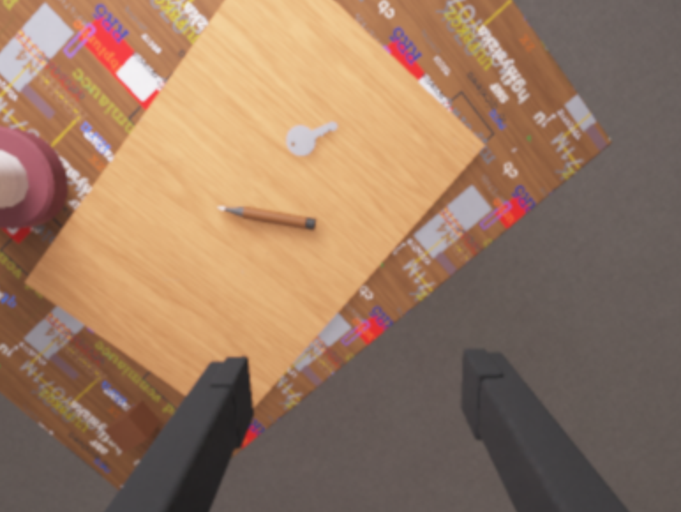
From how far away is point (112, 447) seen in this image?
1.517 feet

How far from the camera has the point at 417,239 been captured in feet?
1.359

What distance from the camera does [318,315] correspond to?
1.402 ft

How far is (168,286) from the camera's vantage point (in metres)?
0.424

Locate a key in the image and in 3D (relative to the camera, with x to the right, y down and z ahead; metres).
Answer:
(306,138), at (-0.031, -0.107, 0.392)

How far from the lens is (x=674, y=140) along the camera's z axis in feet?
3.609

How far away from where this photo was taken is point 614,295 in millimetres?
1183

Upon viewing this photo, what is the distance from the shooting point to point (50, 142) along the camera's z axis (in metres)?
0.402

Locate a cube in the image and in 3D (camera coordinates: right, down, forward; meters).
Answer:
(133, 426), at (-0.207, 0.171, 0.423)

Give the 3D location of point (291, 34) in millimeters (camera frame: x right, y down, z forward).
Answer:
(-42, -194, 378)

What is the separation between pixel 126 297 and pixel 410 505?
1260 millimetres

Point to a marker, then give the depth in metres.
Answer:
(272, 218), 0.397 metres

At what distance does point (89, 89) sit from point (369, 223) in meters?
0.280

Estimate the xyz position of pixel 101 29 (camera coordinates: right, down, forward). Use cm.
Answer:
(-20.8, -19.7, 38.3)

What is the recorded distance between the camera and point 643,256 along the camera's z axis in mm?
1160

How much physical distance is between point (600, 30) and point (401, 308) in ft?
3.479

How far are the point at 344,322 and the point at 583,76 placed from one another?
3.402 feet
